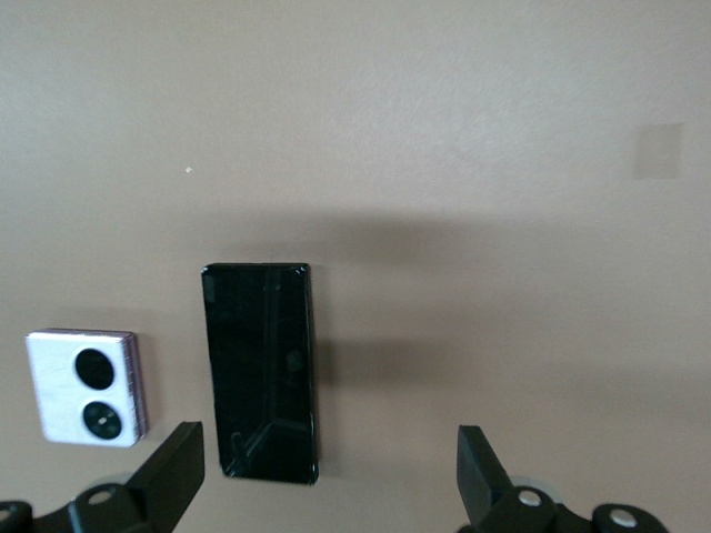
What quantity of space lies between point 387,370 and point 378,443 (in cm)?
5.7

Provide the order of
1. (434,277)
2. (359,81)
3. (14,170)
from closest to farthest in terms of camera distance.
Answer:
(359,81) < (434,277) < (14,170)

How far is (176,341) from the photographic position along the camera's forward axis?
306 millimetres

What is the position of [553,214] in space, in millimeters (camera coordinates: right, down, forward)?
(115, -33, 252)

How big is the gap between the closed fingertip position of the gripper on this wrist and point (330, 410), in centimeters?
14.2

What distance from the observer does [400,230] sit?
26.6 centimetres

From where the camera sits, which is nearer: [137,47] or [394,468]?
[137,47]

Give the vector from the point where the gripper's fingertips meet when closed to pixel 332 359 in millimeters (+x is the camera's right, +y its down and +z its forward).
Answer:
(-7, -3, 128)

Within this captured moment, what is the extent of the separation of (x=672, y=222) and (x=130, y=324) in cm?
35.6

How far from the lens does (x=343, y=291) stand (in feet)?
0.920

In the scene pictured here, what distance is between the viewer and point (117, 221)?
290 millimetres

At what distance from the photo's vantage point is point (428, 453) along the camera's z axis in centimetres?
29.8

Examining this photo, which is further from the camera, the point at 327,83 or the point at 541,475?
the point at 541,475

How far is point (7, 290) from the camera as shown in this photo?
314 mm

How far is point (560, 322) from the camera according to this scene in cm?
26.5

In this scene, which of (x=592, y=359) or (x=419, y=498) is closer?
(x=592, y=359)

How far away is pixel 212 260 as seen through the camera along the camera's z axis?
0.288 m

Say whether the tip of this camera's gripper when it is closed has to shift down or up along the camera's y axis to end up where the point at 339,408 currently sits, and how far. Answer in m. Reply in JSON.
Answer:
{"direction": "down", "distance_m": 0.033}

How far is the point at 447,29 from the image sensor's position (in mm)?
237

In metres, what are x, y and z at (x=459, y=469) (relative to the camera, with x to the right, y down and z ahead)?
(0.034, 0.067, 0.145)

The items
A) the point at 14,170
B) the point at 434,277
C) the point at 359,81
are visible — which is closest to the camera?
the point at 359,81

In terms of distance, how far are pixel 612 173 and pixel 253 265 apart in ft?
0.724

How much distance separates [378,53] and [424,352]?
184 mm

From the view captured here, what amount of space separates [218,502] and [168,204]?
230 mm

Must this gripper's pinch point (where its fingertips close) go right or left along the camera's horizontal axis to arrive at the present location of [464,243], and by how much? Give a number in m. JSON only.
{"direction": "right", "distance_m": 0.075}

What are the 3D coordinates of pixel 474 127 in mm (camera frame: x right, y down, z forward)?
(67, -83, 247)

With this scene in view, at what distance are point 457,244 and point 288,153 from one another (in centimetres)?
11.8
